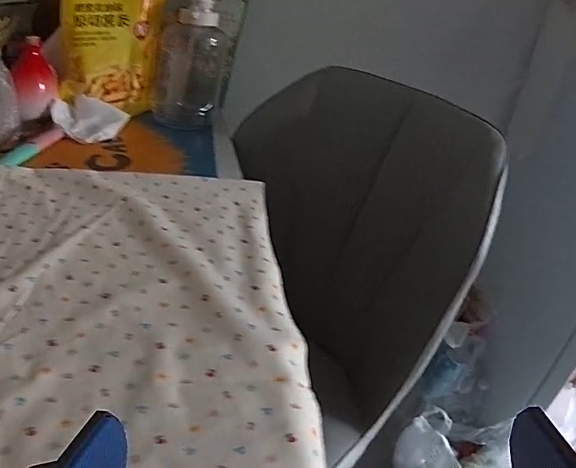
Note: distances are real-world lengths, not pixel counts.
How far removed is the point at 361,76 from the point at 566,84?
0.52 meters

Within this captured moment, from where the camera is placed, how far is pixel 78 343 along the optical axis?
0.35 m

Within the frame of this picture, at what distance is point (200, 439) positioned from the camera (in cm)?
29.6

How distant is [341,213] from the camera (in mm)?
807

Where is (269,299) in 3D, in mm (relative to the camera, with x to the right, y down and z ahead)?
(-17, 61, 450)

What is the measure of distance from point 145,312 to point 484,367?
1034 millimetres

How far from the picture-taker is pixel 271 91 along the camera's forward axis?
42.25 inches

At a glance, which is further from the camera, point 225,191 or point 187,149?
point 187,149

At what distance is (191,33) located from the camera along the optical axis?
0.76 m

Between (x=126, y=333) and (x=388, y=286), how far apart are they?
46.8 cm

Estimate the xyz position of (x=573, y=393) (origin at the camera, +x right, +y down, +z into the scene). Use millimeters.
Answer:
(675, 366, 956)

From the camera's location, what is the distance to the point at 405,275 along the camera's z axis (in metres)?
0.71

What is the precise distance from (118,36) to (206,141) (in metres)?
0.25

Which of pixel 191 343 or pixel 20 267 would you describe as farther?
pixel 20 267

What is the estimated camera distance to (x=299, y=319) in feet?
2.86

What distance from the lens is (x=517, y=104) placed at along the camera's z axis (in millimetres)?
1126

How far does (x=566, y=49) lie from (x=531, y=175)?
32.8 centimetres

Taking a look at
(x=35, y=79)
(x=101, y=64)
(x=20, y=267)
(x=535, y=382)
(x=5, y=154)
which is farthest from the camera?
(x=535, y=382)

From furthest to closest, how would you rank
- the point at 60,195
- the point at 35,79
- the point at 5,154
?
1. the point at 35,79
2. the point at 5,154
3. the point at 60,195

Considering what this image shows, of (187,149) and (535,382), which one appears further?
(535,382)

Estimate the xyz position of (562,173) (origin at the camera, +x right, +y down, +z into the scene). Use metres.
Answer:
(0.619, -0.151, 0.970)

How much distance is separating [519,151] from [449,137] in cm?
52.6

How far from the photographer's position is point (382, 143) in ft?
2.55
